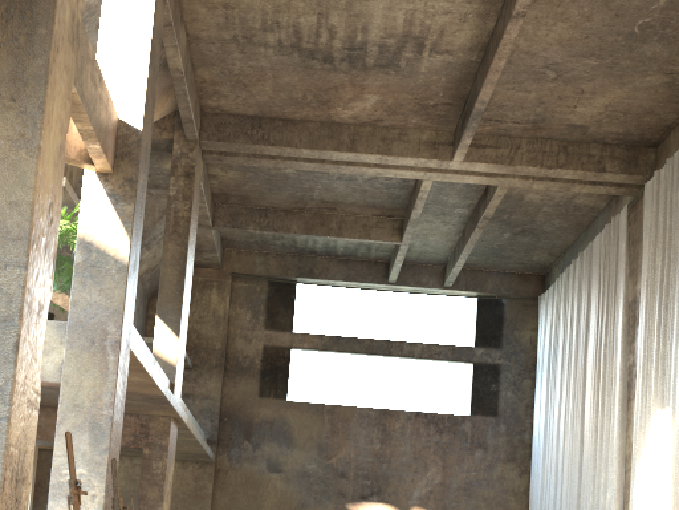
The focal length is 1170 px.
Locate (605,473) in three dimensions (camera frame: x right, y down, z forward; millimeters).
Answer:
(4952, 4058, 21602)

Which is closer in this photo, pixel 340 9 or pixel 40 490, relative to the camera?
pixel 340 9

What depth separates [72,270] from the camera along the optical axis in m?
14.3

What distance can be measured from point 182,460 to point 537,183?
11871mm

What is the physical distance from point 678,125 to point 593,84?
219 centimetres

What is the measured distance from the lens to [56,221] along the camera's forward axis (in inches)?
259

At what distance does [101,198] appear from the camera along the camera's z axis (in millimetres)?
13216

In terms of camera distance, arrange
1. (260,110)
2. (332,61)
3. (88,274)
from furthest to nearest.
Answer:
(260,110) > (332,61) > (88,274)

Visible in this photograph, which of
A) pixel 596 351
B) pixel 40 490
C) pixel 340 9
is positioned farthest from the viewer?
pixel 40 490

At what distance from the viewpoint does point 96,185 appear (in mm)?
13251

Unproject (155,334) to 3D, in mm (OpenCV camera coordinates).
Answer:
(-3204, 1372, 20218)

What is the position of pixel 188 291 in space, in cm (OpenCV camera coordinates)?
(-275, 67, 2125)

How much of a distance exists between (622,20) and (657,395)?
19.8ft

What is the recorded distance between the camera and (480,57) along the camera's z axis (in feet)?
60.5

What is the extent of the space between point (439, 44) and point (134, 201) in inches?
262

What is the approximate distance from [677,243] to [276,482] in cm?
1341

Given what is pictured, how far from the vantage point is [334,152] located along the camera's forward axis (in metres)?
21.2

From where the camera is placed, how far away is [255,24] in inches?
703

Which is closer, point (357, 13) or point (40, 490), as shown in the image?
point (357, 13)

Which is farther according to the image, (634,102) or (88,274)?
(634,102)

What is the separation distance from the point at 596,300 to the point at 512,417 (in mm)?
6572

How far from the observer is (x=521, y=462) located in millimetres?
29349

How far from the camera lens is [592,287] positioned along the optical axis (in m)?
24.4
